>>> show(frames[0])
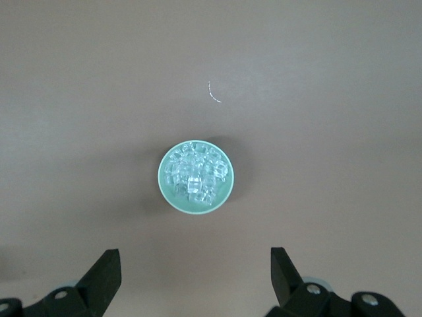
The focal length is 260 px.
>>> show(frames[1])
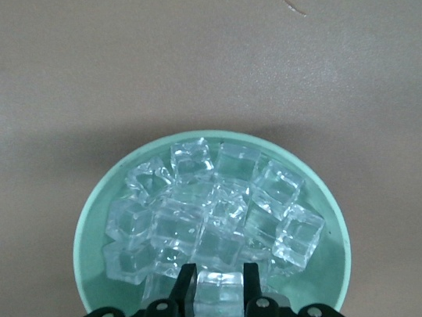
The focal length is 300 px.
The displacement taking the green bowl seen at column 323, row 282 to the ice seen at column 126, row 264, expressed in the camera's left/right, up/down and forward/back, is 10.4 centimetres left, 0.7 centimetres up and 0.6 centimetres forward.
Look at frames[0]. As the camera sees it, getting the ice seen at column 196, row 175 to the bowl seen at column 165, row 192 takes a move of 5.6 centimetres left, 3.1 centimetres down and 1.0 centimetres back.
